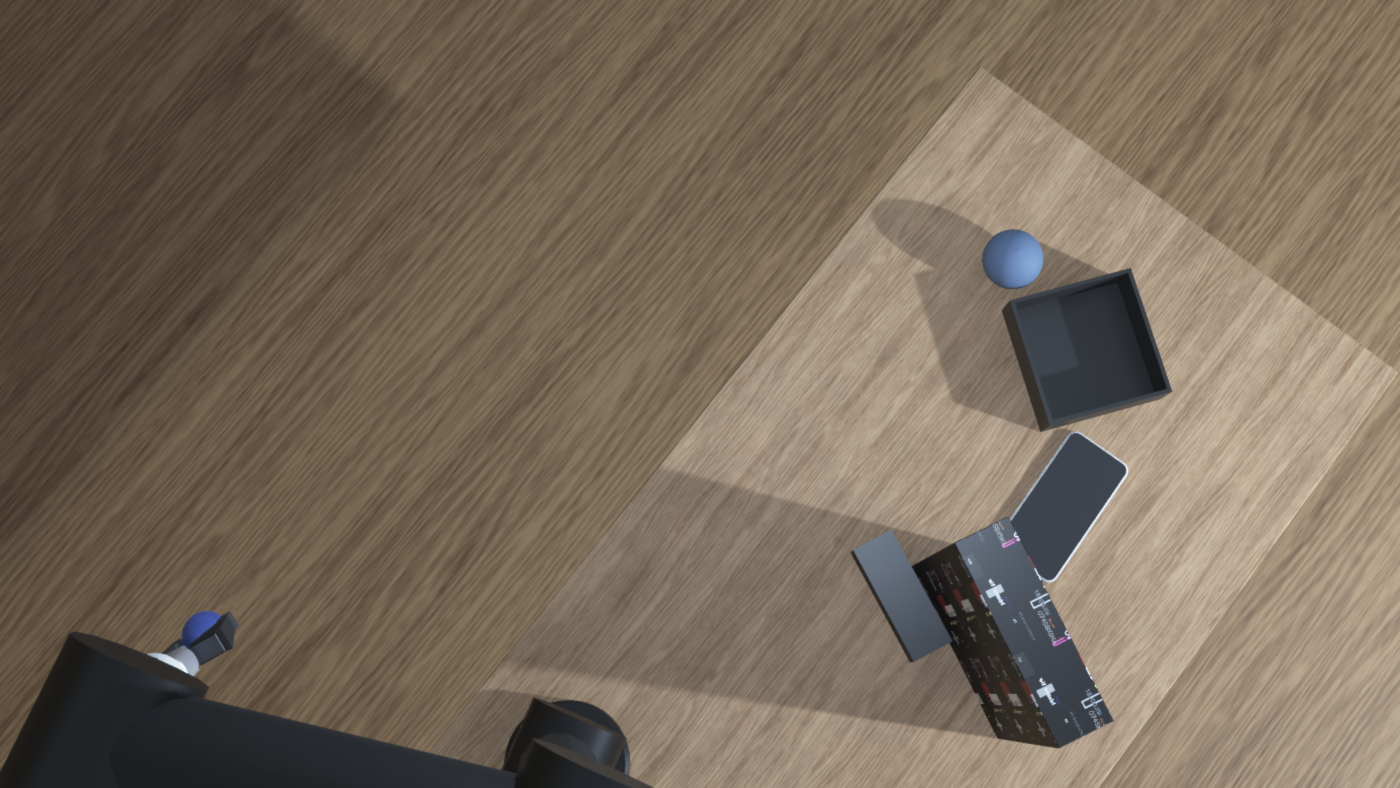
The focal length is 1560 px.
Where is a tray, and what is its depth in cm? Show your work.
Location: (1086, 349)
Edge pixels: (1021, 370), (1150, 329)
Span in the image = √((1150 − 1021)² + (370 − 329)²) = 135 px
True span ≈ 15.5 cm
Depth = focal length × true span ÷ span in the image = 1560 × 15.5 ÷ 135 = 179.1 cm
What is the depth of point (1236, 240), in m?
2.749
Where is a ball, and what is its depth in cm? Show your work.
Location: (1012, 259)
Edge pixels: (982, 259), (1042, 259)
Span in the image = 1042 − 982 = 60 px
True span ≈ 6.5 cm
Depth = focal length × true span ÷ span in the image = 1560 × 6.5 ÷ 60 = 169.0 cm
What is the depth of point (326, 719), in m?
2.585
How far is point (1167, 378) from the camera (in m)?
1.704
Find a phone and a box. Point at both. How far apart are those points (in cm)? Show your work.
Phone: at (1066, 502), depth ≈ 171.6 cm
Box: at (1011, 639), depth ≈ 141.6 cm
Difference across the image ≈ 15.8 cm
Depth difference = 171.6 − 141.6 = 30.0 cm
Straight-line distance = √(difference across the image² + depth difference²) = √(15.8² + 30.0²) = 33.9 cm
